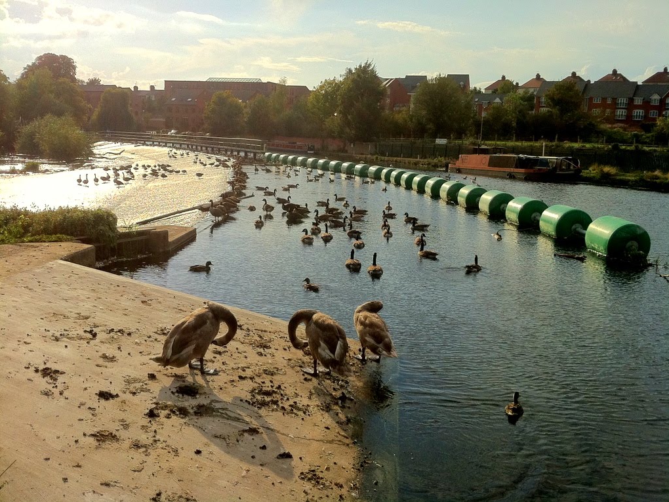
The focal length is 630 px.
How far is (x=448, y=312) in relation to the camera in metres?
18.3

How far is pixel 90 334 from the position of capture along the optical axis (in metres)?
11.7

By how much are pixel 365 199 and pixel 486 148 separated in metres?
35.6

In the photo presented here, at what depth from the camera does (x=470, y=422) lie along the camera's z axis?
1135 cm

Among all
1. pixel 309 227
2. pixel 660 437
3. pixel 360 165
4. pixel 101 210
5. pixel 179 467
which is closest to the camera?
pixel 179 467

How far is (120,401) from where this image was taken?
9.14 metres

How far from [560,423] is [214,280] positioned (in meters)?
12.7

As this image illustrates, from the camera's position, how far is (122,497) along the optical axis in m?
6.92

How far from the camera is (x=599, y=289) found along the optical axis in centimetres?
2212

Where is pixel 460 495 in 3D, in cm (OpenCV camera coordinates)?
(179, 349, 904)

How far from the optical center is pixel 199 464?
309 inches

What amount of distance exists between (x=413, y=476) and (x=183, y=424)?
11.3ft

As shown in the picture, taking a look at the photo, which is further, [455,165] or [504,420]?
[455,165]

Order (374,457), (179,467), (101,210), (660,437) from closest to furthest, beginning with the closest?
(179,467)
(374,457)
(660,437)
(101,210)

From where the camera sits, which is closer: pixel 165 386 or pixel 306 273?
pixel 165 386

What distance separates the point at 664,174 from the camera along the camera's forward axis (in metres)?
62.6

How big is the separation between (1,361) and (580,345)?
512 inches

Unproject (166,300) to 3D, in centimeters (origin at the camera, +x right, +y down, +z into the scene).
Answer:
(-393, 117, 1484)

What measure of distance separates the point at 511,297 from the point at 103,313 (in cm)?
1273

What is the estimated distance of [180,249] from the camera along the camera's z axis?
86.1ft

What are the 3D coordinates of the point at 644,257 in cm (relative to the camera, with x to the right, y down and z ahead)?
(1294, 27, 2647)

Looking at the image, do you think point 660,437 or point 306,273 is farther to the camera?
point 306,273

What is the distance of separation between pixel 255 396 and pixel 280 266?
1384cm
